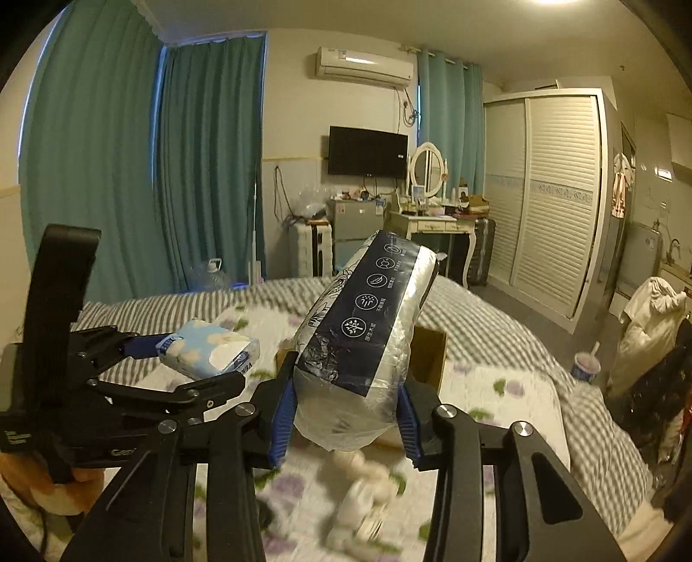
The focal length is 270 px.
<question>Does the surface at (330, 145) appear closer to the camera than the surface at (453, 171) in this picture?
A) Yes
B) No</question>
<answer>A) Yes</answer>
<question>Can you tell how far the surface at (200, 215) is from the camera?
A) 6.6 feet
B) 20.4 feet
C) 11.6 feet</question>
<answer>A) 6.6 feet</answer>
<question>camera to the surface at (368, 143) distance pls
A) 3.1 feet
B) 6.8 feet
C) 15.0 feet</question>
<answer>B) 6.8 feet</answer>
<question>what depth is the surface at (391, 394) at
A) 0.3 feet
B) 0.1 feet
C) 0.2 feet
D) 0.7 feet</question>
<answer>A) 0.3 feet</answer>
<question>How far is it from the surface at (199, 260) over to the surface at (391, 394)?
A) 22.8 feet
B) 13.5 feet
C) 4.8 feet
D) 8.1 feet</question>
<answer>D) 8.1 feet</answer>
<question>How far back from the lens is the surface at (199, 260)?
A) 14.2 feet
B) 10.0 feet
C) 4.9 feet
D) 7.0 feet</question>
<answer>D) 7.0 feet</answer>
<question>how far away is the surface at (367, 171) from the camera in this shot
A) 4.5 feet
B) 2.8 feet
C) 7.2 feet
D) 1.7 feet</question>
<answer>C) 7.2 feet</answer>
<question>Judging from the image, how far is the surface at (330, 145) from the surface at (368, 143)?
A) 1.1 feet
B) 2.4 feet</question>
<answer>A) 1.1 feet</answer>
